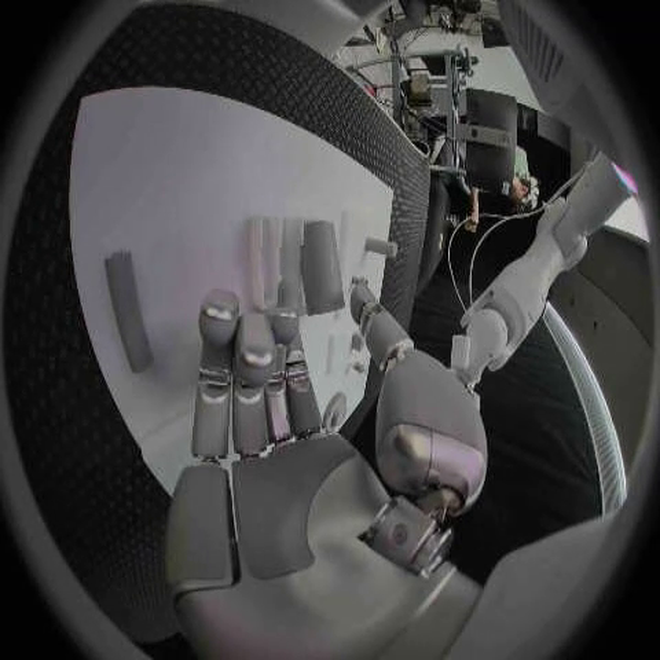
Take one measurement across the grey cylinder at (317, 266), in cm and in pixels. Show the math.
True size ≈ 3.1 cm
Endpoints: (301, 269), (339, 264)
Size in the image = sqrt((339 - 301)^2 + (269 - 264)^2) = 38 px
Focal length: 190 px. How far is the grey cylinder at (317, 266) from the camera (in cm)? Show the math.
Distance from the camera = focal length * true size / size in the image = 190 * 3.1 / 38 = 15.5 cm
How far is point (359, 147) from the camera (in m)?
0.184
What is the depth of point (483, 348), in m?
0.244
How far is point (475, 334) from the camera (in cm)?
25.9
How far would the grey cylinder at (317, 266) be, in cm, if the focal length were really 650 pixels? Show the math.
Distance from the camera = focal length * true size / size in the image = 650 * 3.1 / 38 = 53.0 cm
